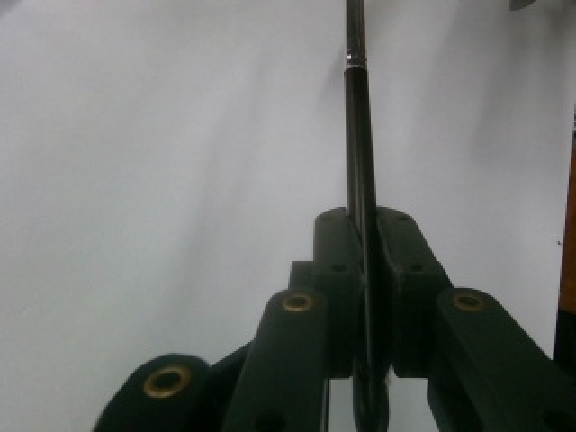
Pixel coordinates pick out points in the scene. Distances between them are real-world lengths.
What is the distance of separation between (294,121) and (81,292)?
129 mm

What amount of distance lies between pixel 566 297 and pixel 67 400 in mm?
279

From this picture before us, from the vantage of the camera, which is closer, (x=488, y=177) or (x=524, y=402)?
(x=524, y=402)

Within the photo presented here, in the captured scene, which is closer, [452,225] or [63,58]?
[452,225]

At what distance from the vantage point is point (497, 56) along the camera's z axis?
257 mm

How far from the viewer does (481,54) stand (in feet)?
0.840

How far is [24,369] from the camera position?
0.489 feet

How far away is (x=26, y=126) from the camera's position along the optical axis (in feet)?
0.657

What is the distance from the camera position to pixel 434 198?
0.644 feet

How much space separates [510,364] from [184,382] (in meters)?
0.047

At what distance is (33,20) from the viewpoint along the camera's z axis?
0.773 ft

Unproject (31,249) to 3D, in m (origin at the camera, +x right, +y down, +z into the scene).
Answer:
(-0.105, 0.014, 0.171)

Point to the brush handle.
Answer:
[357, 143]

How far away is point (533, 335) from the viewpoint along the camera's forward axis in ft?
0.538

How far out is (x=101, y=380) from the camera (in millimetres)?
149

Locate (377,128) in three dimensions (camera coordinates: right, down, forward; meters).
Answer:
(0.050, -0.049, 0.217)

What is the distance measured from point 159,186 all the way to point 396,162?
12.1cm

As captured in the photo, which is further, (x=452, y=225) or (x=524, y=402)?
(x=452, y=225)
